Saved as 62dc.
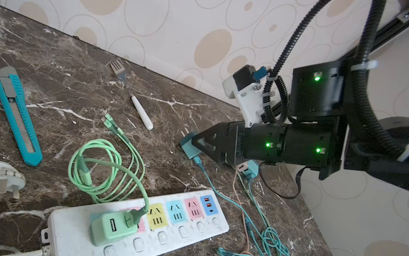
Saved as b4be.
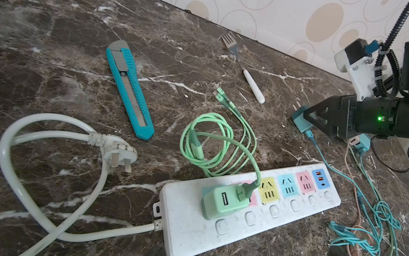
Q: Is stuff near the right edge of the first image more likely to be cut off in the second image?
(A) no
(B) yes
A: (B) yes
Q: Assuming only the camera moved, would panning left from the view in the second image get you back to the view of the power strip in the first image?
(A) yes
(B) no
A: (B) no
